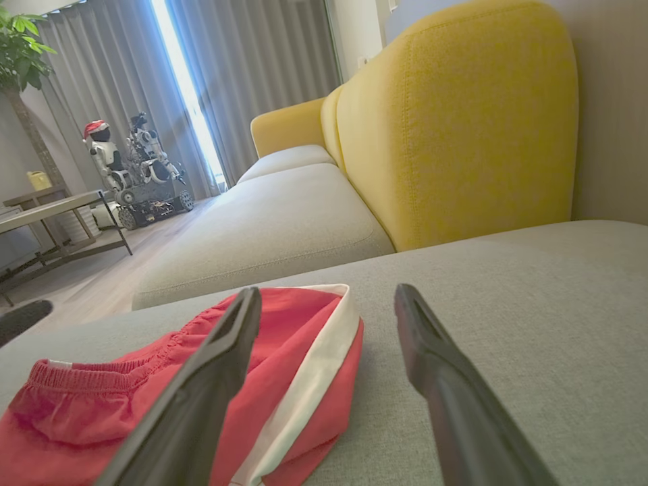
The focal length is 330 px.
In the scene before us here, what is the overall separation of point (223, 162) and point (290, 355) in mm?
3791

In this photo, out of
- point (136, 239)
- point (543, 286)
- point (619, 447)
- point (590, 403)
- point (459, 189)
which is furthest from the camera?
point (136, 239)

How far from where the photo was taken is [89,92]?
343.7cm

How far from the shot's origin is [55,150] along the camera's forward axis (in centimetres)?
331.4

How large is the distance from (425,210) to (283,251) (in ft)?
0.911

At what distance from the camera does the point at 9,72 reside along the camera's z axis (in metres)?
2.691

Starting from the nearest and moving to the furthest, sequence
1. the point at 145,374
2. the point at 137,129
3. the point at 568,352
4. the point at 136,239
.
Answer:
1. the point at 568,352
2. the point at 145,374
3. the point at 136,239
4. the point at 137,129

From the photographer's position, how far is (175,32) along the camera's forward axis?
3.338 metres

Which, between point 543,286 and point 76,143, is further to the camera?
point 76,143

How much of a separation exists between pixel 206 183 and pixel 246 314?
3971 millimetres

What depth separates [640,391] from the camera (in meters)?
0.187

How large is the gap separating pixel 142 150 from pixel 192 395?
3.743 meters

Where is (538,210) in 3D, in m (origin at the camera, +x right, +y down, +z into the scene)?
(0.374, -0.056, 0.581)

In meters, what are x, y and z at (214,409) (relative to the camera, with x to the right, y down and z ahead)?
(-0.024, 0.037, 0.071)

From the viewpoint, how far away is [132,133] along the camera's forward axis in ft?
10.731

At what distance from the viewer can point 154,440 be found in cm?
5.8

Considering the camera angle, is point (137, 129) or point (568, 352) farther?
point (137, 129)

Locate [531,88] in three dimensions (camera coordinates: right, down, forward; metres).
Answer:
(0.313, -0.233, 0.512)

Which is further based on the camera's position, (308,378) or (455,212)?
(455,212)

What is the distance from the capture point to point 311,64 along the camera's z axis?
3.465 meters

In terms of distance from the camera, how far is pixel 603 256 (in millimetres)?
335

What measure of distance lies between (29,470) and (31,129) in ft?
12.526

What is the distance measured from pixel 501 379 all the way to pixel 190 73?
3.978 meters
